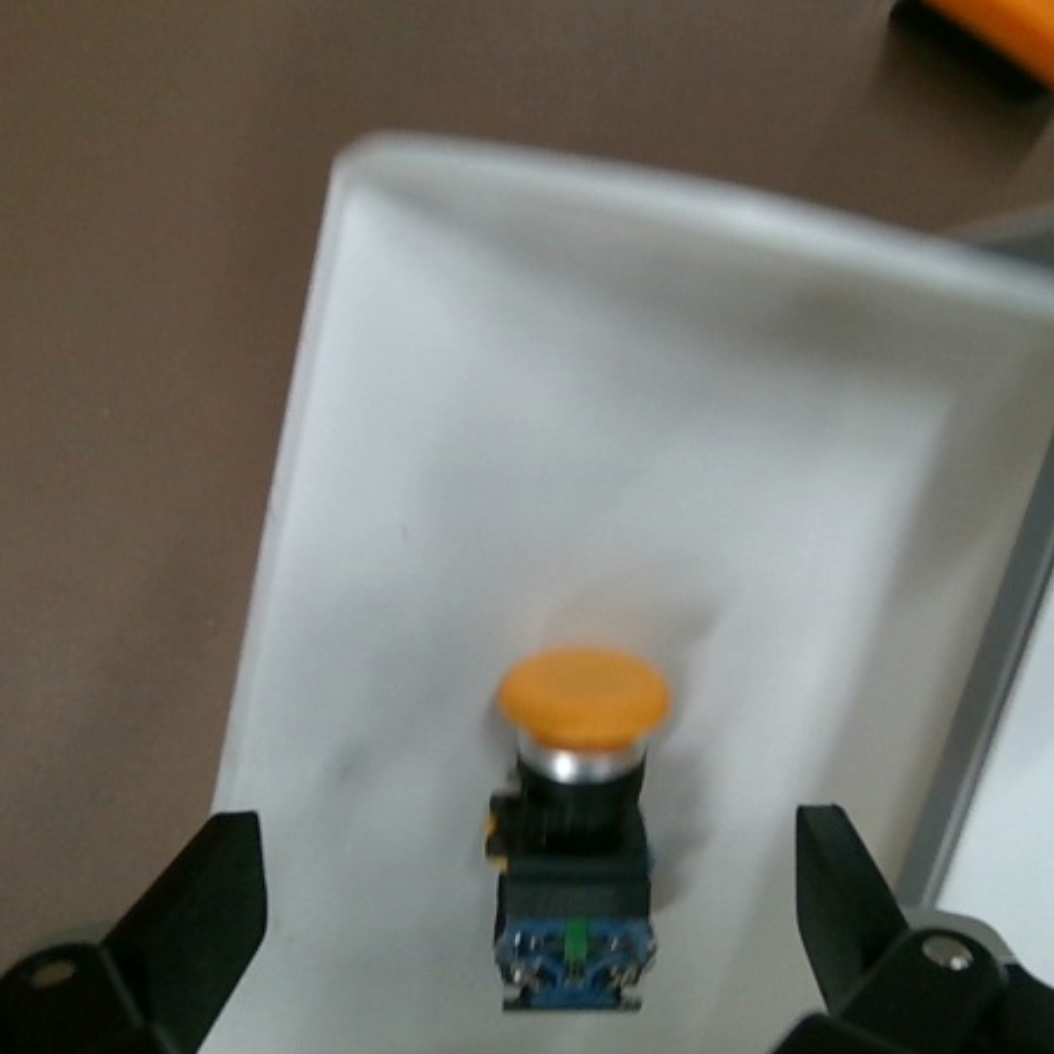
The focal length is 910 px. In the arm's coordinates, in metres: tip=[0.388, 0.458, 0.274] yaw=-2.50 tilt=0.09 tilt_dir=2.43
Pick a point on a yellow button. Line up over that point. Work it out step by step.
Yellow button: at (593, 701)
Where the gripper would land: (540, 681)
Error right in the image ≈ 0.013 m
Error up in the image ≈ -0.003 m
Image right, in the arm's axes = (cos(yaw), sin(yaw)) = (cos(-2.50), sin(-2.50)) = (-0.801, -0.598)
Image up, in the arm's axes = (-sin(yaw), cos(yaw)) = (0.598, -0.801)
Move = error right × image right + error up × image up = 0.013 × (-0.801, -0.598) + (-0.003) × (0.598, -0.801) = (-0.012, -0.005) m
Target = tip + move = (0.388, 0.458) + (-0.012, -0.005) = (0.376, 0.453) m
Distance to move = √((-0.012)² + (-0.005)²) = 0.013 m
Lined up to begin with (within 0.02 m)? 0.013 < 0.02, so yes
